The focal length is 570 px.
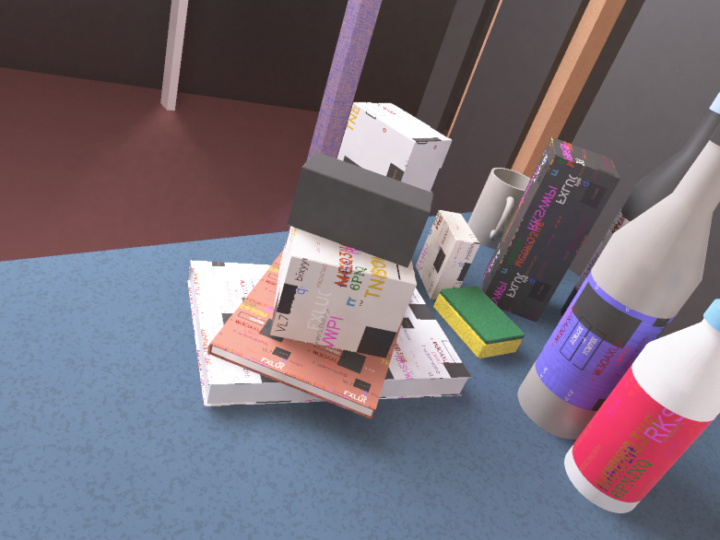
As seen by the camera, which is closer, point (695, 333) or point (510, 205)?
point (695, 333)

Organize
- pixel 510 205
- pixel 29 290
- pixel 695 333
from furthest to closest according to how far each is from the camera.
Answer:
1. pixel 510 205
2. pixel 29 290
3. pixel 695 333

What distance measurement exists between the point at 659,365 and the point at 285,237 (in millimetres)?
428

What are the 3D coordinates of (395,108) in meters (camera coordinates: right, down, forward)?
(0.042, -0.189, 0.666)

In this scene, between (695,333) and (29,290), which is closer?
(695,333)

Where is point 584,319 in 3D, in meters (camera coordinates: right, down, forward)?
(0.193, 0.043, 0.493)

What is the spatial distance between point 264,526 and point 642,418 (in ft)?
0.95

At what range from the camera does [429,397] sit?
0.53m

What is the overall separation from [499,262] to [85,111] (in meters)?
2.50

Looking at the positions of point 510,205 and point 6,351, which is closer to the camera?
point 6,351

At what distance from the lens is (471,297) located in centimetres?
65.1

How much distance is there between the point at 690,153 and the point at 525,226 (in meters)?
0.18

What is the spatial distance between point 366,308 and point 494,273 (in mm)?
265

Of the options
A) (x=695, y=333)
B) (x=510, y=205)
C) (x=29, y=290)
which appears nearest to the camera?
(x=695, y=333)

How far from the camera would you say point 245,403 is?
46.0 cm

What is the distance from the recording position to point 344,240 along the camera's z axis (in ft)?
1.56

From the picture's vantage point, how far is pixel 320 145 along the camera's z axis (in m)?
2.37

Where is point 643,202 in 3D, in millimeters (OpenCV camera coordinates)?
(311, -75, 629)

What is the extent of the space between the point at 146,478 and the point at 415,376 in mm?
236

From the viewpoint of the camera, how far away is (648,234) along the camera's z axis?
0.45 metres

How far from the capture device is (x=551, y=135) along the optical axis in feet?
6.28

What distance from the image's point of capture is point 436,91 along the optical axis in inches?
90.32

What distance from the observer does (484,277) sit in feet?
2.44
